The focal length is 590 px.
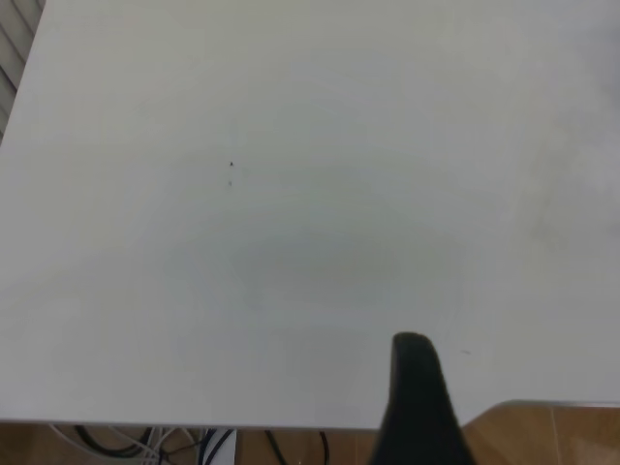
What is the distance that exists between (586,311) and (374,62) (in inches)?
12.42

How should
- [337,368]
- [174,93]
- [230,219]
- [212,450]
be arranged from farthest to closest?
[212,450] → [174,93] → [230,219] → [337,368]

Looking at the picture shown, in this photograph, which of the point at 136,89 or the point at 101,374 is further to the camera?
the point at 136,89

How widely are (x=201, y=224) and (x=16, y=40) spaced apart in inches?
12.29

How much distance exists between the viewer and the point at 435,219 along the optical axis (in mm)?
537

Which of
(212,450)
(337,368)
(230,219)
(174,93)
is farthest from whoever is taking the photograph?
(212,450)

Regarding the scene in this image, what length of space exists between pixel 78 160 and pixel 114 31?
161 mm

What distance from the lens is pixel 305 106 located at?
0.593 metres

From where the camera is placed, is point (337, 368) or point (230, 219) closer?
point (337, 368)

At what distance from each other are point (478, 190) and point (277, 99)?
0.216 m

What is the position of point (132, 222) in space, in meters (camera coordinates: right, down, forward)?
(-0.168, -0.016, 0.542)

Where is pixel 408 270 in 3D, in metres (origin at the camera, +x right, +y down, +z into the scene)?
(0.080, 0.027, 0.517)

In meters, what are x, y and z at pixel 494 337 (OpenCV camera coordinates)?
(0.146, 0.081, 0.491)

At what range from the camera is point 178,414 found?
18.54 inches

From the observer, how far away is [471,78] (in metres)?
0.603

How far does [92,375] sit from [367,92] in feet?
1.200

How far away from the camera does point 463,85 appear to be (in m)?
0.599

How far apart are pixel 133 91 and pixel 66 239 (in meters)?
0.169

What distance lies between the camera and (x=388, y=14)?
2.102 ft

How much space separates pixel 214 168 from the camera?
1.853 feet

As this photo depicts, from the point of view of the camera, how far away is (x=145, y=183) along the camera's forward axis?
1.834 ft

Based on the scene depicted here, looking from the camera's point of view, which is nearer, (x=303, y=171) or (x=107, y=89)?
(x=303, y=171)

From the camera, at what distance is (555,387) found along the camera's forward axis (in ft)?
1.555
